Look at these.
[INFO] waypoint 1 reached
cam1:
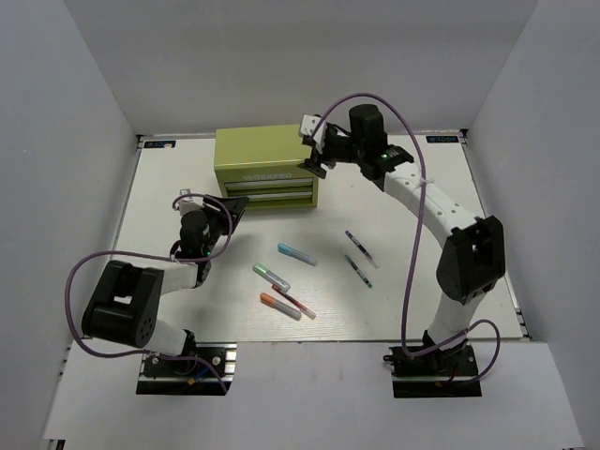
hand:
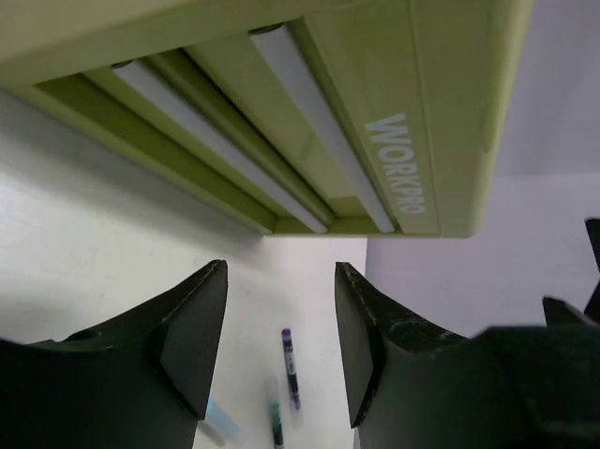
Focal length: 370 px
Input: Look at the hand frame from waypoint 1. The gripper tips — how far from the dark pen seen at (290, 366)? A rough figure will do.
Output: 335 millimeters
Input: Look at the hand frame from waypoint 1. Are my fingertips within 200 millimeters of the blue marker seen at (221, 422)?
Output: no
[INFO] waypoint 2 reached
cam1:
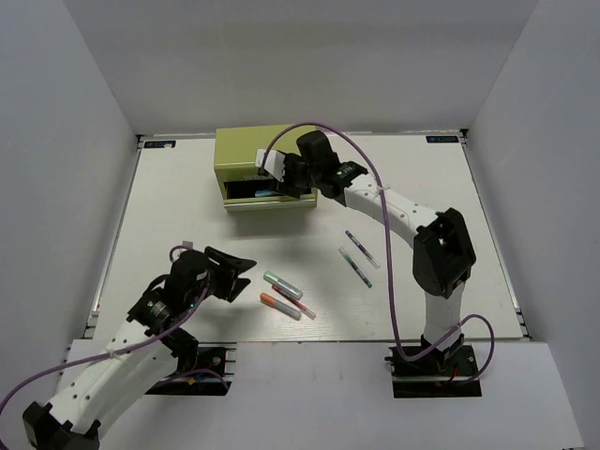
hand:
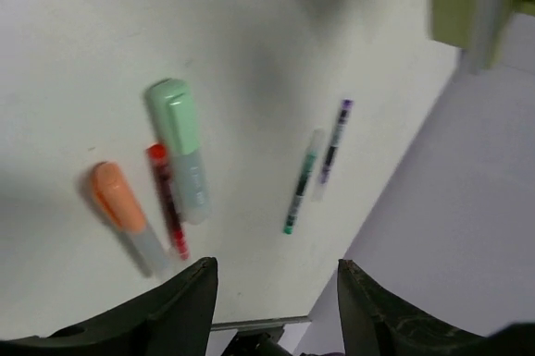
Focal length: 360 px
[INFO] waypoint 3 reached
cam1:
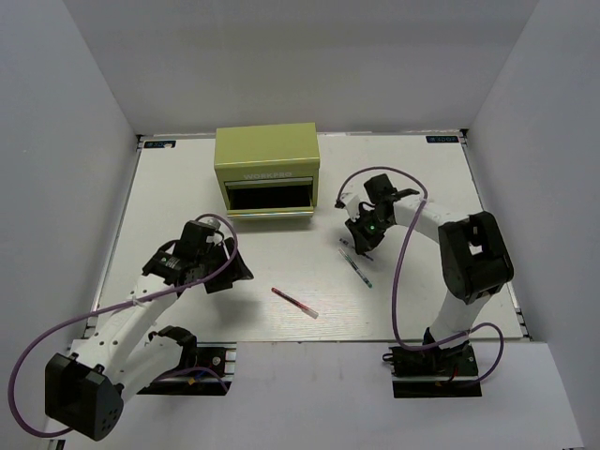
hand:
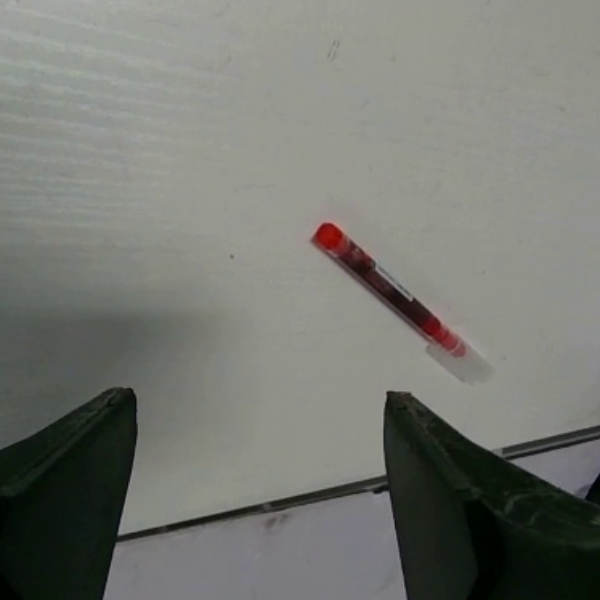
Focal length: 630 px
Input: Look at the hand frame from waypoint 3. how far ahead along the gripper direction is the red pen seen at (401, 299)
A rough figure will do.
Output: 103 millimeters
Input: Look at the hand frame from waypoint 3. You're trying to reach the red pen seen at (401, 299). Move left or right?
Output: right
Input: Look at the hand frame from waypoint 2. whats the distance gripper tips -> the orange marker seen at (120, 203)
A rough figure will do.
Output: 116 millimeters
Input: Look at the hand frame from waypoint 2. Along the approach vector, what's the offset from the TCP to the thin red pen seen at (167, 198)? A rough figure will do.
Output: 100 millimeters
